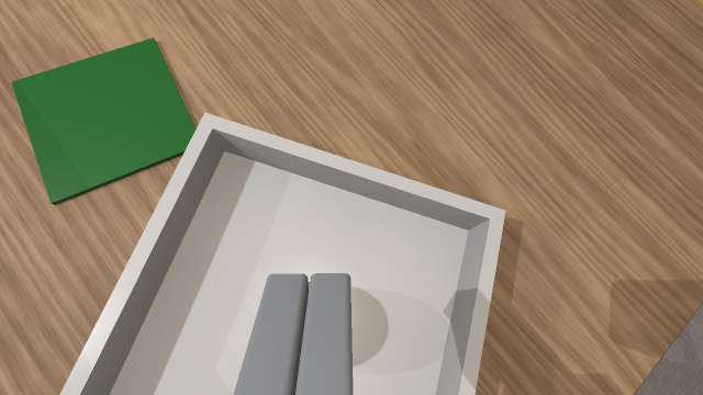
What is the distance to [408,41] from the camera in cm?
26.5

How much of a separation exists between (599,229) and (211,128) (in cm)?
24.8

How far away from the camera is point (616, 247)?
232 mm

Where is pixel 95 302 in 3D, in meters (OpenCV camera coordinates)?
(-0.136, 0.056, 0.190)

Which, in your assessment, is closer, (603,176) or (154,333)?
(154,333)

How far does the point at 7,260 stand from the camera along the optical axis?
0.192m

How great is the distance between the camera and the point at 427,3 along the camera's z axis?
27.8cm

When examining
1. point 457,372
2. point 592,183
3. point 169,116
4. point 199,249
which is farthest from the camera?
point 592,183

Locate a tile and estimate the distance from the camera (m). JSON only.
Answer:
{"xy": [103, 119], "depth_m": 0.218}

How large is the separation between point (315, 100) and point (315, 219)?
0.275 feet

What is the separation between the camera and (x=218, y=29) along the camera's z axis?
251mm

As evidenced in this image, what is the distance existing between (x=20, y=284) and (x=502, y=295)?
0.873 feet

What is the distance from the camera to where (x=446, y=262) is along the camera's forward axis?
214 mm

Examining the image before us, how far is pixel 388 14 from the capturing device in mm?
271

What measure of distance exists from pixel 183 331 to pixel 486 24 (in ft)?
0.966

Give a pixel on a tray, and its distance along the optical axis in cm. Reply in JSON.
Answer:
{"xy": [308, 226], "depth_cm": 21.2}

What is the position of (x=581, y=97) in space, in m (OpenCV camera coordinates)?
(0.171, -0.075, 0.266)

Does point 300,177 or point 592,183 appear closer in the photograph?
point 300,177

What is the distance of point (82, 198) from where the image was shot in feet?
0.676
